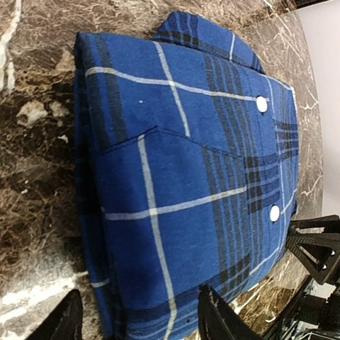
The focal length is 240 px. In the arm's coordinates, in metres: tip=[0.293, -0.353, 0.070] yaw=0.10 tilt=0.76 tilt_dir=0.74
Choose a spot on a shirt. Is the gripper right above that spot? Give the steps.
Shirt: at (184, 177)
Going straight down, the gripper lands at: (114, 282)
Offset right in the picture: about 0.034 m
Offset up in the picture: about 0.051 m
Picture right, in the arm's axes = (cos(yaw), sin(yaw)) = (cos(0.10), sin(0.10)) = (0.995, 0.100)
Picture up, in the arm's axes = (-sin(yaw), cos(yaw)) = (-0.100, 0.995)
Move = offset right * picture right + offset up * picture up = 0.034 * (0.995, 0.100) + 0.051 * (-0.100, 0.995) = (0.029, 0.054) m
Goal = tip + move = (0.293, -0.353) + (0.029, 0.054) = (0.322, -0.299) m
Distance to move = sqrt(0.029^2 + 0.054^2) = 0.061 m
Lined up (within 0.02 m)? 0.061 >= 0.02, so no
